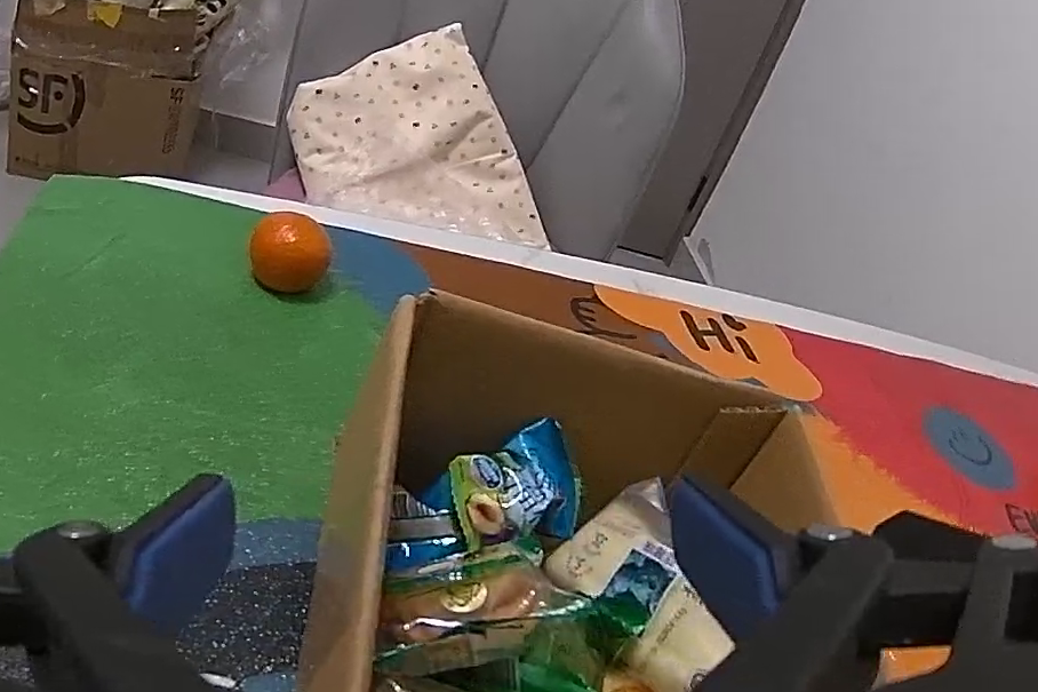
Would a person carrying the orange at (289, 251) over to the cardboard box at (461, 375) have to move it toward the right or the left side of the photo?

Right.

Is the orange at (289, 251) less wide than 22 millimeters?

No.

Direction in the image for moving the orange at (289, 251) to the cardboard box at (461, 375)? Answer up or down.

Down.

